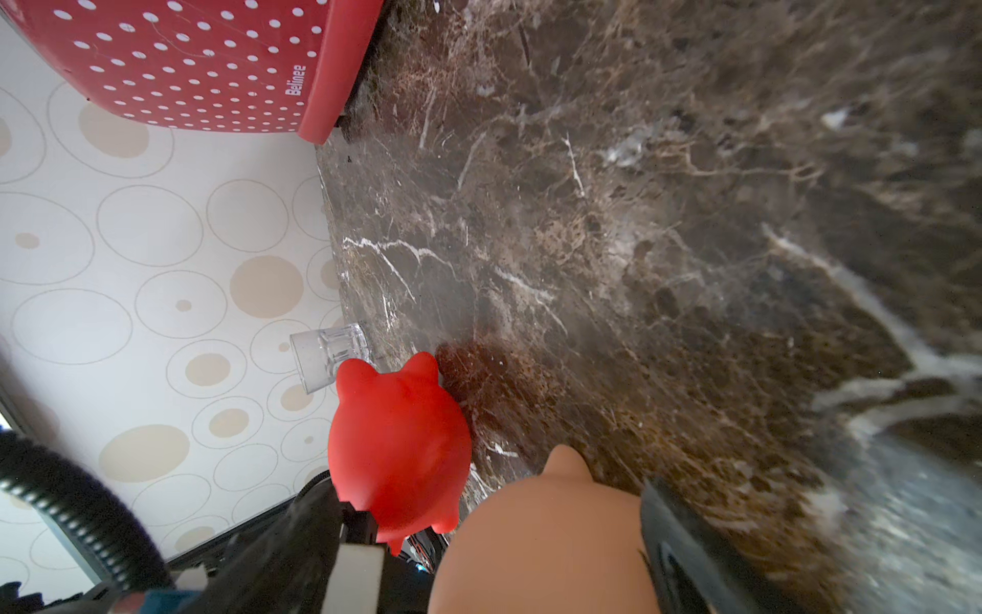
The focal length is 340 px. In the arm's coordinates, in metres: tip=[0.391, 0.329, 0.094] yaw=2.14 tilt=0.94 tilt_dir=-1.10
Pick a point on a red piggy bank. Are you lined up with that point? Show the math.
Red piggy bank: pixel (400, 436)
Going straight down, the gripper lands at: (651, 393)
Offset right in the image ≈ -0.127 m
Offset up in the image ≈ -0.080 m
Image right, in the arm's axes = (cos(yaw), sin(yaw)) = (cos(2.14), sin(2.14)) = (-0.539, 0.842)
Image up, in the arm's axes = (-sin(yaw), cos(yaw)) = (-0.842, -0.539)
Move = offset right × image right + offset up × image up = -0.127 × (-0.539, 0.842) + (-0.080) × (-0.842, -0.539) = (0.136, -0.064) m
Goal = tip + move = (0.391, 0.329) + (0.136, -0.064) = (0.527, 0.265) m
Length of the move = √(0.136² + (-0.064)²) = 0.150 m
Lined up (within 0.02 m)? 0.150 ≥ 0.02, so no
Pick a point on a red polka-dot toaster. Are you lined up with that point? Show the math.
Red polka-dot toaster: pixel (202, 65)
Going straight down, the gripper lands at: (651, 393)
Offset right in the image ≈ -0.278 m
Offset up in the image ≈ 0.135 m
Image right, in the arm's axes = (cos(yaw), sin(yaw)) = (cos(2.14), sin(2.14)) = (-0.539, 0.842)
Image up, in the arm's axes = (-sin(yaw), cos(yaw)) = (-0.842, -0.539)
Move = offset right × image right + offset up × image up = -0.278 × (-0.539, 0.842) + 0.135 × (-0.842, -0.539) = (0.036, -0.307) m
Goal = tip + move = (0.391, 0.329) + (0.036, -0.307) = (0.427, 0.022) m
Length of the move = √(0.036² + (-0.307)²) = 0.309 m
Lined up (within 0.02 m)? 0.309 ≥ 0.02, so no
